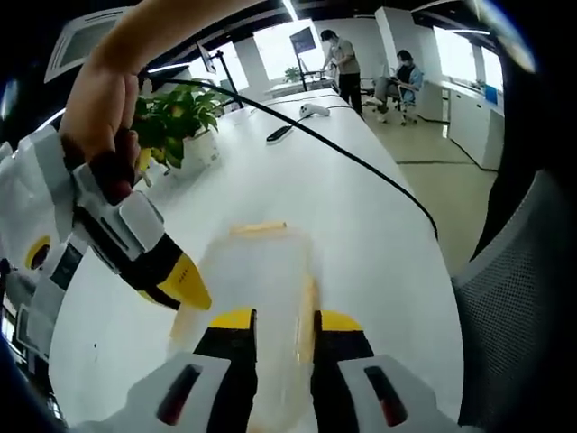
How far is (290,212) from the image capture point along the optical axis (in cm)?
30.1

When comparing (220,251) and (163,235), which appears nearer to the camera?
(163,235)

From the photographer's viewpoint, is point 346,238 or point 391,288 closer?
point 391,288

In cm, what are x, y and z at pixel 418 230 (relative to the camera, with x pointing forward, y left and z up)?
(21.0, -17.8, -1.0)

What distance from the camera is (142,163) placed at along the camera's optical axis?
0.382 meters

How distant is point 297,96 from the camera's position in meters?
1.200

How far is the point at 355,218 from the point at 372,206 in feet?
0.124

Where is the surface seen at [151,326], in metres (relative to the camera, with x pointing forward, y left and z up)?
(0.207, 0.205, -0.158)

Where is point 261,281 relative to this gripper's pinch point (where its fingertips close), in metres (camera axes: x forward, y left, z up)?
(0.101, 0.026, -0.022)

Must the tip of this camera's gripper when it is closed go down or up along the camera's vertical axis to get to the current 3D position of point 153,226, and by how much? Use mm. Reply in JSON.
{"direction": "up", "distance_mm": 48}

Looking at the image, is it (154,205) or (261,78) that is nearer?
(154,205)

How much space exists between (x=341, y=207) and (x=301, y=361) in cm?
21.7

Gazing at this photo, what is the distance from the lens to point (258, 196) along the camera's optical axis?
0.359m

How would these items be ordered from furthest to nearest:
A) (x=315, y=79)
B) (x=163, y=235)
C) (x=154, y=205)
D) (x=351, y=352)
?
(x=315, y=79) > (x=154, y=205) > (x=163, y=235) > (x=351, y=352)

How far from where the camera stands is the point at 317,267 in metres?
0.220

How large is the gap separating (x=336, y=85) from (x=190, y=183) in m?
3.094

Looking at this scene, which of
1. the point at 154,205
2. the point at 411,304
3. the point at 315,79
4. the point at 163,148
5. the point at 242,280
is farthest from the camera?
the point at 315,79

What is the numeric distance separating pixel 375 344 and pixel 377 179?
26.5 cm

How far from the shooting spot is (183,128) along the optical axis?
0.428 meters

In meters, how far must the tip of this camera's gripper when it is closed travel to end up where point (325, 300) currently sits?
0.085

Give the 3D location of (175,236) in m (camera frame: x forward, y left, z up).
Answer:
(0.346, 0.226, -0.028)

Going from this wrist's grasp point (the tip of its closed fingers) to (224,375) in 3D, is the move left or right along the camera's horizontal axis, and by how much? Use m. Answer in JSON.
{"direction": "left", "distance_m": 0.018}

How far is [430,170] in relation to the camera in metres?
1.466

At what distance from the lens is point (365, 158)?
362 mm

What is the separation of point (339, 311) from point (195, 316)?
18.0cm

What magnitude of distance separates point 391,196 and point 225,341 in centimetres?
29.3

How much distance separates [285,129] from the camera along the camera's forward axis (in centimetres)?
58.5
